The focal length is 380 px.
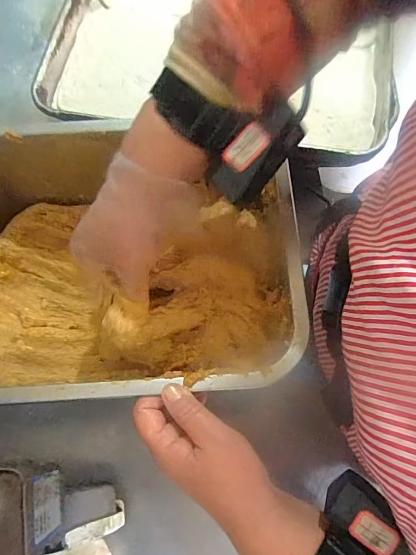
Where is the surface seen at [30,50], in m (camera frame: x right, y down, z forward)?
(-0.246, -0.310, 0.591)

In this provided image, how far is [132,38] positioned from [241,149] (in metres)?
0.383

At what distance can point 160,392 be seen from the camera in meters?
0.285

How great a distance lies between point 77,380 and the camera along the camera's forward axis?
0.373 meters

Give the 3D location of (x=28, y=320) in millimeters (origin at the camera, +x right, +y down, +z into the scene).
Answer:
(-190, 52, 415)

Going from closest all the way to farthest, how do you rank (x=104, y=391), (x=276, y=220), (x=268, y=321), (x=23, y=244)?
1. (x=104, y=391)
2. (x=268, y=321)
3. (x=276, y=220)
4. (x=23, y=244)

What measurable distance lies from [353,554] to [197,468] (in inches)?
4.65

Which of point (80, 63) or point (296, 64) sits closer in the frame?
point (296, 64)

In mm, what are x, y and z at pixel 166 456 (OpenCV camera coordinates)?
(-28, 128, 256)

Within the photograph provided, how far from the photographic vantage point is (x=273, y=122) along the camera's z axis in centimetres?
25.1

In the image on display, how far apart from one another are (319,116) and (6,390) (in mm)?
438

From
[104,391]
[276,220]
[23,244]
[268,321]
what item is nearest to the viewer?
[104,391]

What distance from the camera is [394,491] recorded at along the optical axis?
20.7cm

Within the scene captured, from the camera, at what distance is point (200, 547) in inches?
14.39

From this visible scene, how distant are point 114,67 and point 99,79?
0.026 metres

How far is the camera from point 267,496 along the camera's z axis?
0.801 feet

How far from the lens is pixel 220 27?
23.9 cm

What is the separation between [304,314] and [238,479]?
136 millimetres

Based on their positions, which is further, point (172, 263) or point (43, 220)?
point (43, 220)

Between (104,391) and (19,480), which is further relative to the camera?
(104,391)

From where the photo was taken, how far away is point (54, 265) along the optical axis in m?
0.453

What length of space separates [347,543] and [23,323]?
1.186ft

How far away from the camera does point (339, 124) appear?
47.2cm
